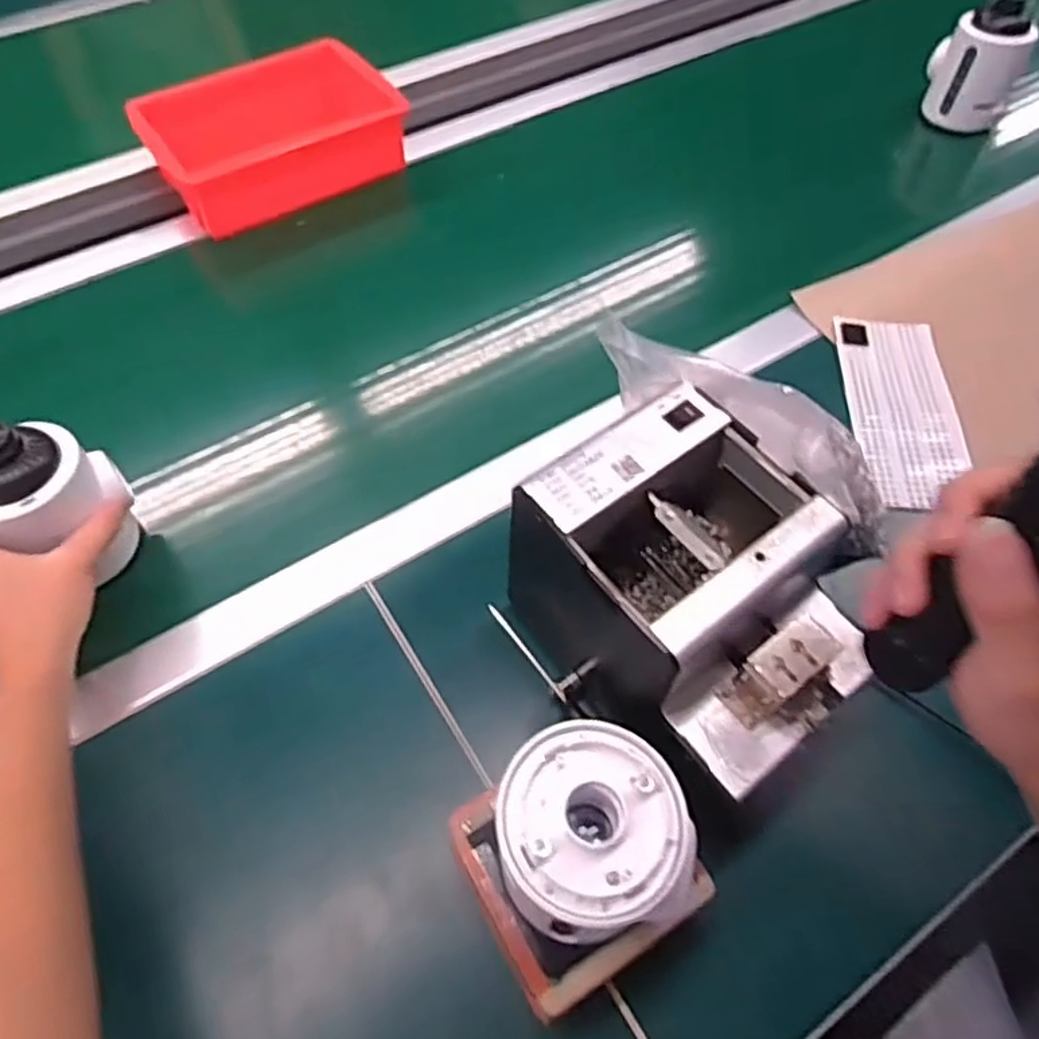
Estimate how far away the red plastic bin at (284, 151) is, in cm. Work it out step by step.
Endpoints: (161, 176), (397, 88)
Actual size ≈ 26.8 cm
Size in the image = √((397 - 161)² + (176 - 88)²) = 252 px
Focal length ≈ 770 px
Distance from the camera = focal length · actual size / size in the image = 770 · 26.8 / 252 = 81.9 cm
